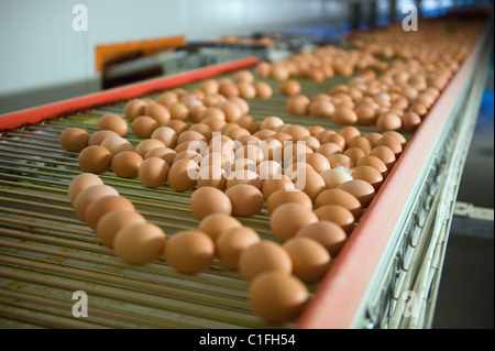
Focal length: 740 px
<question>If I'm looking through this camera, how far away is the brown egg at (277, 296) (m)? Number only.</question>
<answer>0.649</answer>
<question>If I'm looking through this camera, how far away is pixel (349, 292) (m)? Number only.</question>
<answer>0.622</answer>
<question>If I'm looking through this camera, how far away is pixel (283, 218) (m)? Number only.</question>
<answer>0.783</answer>
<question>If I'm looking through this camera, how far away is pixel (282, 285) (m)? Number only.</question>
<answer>0.652</answer>
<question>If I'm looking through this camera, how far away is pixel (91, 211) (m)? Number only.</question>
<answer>0.816</answer>
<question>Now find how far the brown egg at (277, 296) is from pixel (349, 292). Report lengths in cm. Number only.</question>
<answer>6.6</answer>
